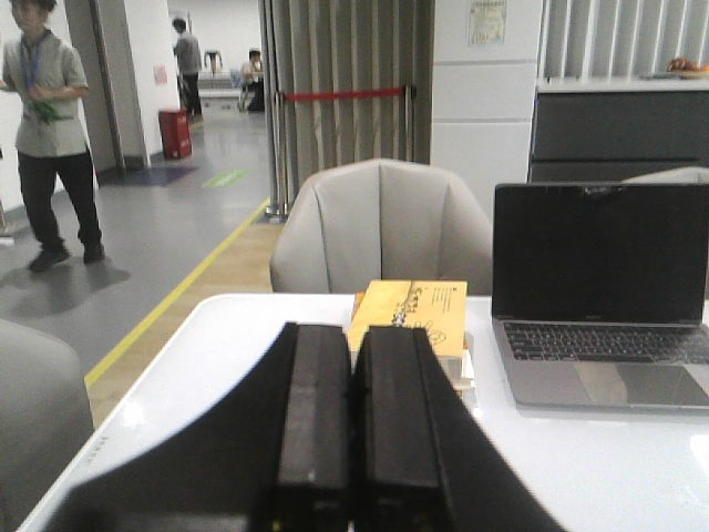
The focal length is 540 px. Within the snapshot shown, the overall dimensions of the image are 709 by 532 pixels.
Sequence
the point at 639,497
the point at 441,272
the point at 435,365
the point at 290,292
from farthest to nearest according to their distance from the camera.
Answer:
the point at 441,272, the point at 290,292, the point at 639,497, the point at 435,365

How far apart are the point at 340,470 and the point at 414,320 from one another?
25.17 inches

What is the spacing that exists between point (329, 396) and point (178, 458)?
25mm

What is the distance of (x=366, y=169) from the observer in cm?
120.8

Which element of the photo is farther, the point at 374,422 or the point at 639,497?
the point at 639,497

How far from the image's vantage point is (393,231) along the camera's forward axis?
3.894 ft

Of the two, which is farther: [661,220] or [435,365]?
[661,220]

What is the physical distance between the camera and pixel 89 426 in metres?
0.786

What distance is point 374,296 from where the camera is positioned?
784mm

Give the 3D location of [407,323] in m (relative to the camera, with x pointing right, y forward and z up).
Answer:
(0.067, 0.700, -0.105)

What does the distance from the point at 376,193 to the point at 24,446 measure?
2.532ft

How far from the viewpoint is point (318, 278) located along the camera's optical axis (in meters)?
1.149

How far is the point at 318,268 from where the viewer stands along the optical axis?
3.771 feet

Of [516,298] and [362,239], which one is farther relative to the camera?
[362,239]

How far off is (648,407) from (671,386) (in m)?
0.056

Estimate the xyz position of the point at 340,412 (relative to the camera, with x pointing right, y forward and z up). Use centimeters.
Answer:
(-0.2, 8.4, -2.6)

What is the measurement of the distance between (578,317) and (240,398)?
0.807 metres

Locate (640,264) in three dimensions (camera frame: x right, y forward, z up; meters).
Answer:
(0.410, 0.787, -0.033)

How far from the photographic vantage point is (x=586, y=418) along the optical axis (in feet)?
2.018

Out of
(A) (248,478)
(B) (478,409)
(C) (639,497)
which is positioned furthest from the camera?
(B) (478,409)

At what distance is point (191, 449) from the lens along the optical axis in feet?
0.239

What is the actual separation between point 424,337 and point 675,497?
1.748 ft

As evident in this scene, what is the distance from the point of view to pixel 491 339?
2.570 feet
